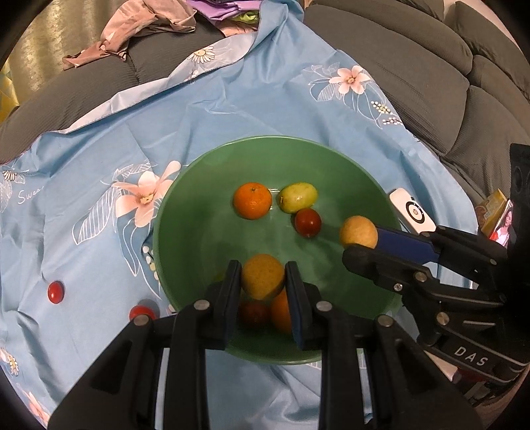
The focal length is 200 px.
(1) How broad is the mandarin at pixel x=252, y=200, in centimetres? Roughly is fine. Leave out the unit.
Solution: 4
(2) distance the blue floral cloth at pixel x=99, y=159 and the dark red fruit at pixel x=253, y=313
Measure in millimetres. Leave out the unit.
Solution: 377
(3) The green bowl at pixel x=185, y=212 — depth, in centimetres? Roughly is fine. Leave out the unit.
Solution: 18
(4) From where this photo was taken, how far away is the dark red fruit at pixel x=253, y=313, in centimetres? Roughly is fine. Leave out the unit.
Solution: 15
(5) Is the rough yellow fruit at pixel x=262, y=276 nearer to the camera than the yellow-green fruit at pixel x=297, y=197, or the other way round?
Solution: rough yellow fruit
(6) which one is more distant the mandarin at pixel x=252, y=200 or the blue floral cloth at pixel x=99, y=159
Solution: blue floral cloth
